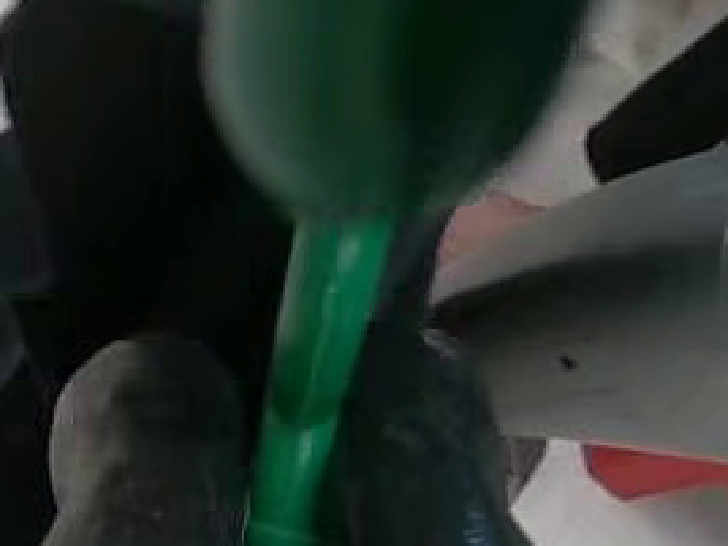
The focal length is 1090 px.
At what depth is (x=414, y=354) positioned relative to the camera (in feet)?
0.278

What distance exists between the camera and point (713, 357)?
316mm

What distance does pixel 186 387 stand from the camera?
0.079m

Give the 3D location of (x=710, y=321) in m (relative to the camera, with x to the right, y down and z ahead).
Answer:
(0.091, 0.014, 0.314)

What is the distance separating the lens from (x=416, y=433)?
0.076m

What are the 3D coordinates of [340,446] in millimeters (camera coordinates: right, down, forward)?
(-2, 12, 78)

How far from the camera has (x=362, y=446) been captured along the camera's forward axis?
76 mm

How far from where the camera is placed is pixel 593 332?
34.5 centimetres

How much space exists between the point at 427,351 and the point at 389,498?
0.059 feet

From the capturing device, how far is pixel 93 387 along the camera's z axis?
3.19 inches

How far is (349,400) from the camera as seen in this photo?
0.263 feet

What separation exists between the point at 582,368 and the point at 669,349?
33 millimetres

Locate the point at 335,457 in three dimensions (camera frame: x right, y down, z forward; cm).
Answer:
(-0.2, 1.3, 7.7)

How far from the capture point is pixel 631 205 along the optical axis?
344mm
